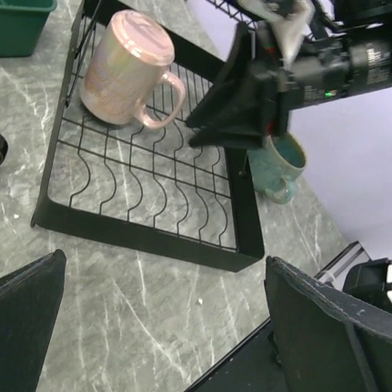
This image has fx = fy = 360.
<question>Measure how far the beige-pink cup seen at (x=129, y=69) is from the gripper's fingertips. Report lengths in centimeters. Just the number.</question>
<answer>34.8</answer>
